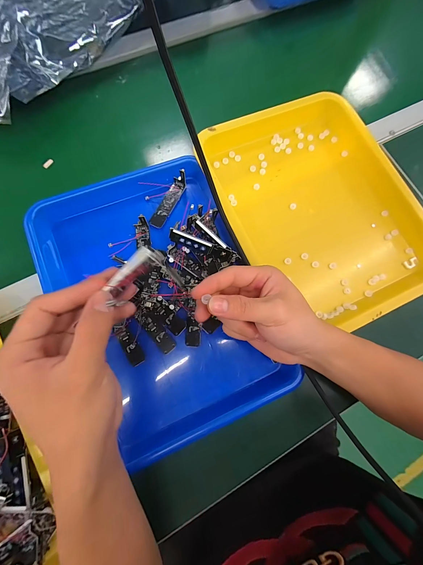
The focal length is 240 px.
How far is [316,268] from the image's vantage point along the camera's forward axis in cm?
32.9

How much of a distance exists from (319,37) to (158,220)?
647 mm

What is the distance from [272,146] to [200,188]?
0.465 ft

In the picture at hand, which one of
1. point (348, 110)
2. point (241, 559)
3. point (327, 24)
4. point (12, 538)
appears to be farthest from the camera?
point (327, 24)

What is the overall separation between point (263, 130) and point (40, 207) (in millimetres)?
336

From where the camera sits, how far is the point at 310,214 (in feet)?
1.162

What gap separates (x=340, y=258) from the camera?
0.337 meters

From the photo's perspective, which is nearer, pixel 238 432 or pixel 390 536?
pixel 390 536

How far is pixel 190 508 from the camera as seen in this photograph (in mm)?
271

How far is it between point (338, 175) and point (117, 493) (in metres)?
0.462

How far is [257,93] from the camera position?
1.978ft

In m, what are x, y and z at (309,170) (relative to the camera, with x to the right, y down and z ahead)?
(0.151, -0.173, 0.366)

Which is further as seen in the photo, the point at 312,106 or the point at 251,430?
the point at 312,106

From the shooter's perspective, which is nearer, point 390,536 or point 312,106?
point 390,536

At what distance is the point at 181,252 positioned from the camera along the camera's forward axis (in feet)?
1.025

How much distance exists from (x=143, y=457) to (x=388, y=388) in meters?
0.267

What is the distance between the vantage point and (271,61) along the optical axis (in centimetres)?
55.3

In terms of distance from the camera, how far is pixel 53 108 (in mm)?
386

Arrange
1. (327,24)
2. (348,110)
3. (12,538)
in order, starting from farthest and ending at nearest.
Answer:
(327,24) > (348,110) > (12,538)

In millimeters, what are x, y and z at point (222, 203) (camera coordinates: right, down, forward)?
(15, -104, 312)

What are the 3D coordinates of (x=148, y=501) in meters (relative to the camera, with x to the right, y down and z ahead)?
(-0.069, 0.239, 0.259)

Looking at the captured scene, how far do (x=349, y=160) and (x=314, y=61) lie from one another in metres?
0.457

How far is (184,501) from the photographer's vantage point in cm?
27.3
